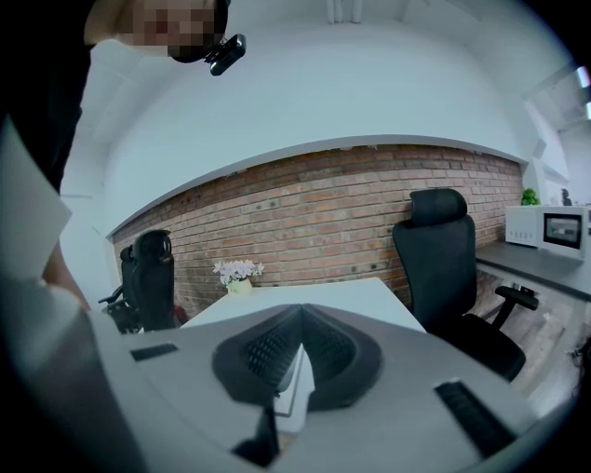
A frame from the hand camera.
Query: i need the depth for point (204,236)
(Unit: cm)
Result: 87.9
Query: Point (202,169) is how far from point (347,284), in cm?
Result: 100.2
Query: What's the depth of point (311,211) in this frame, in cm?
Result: 73.4
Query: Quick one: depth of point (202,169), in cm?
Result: 68.1
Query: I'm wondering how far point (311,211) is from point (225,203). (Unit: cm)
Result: 53.7
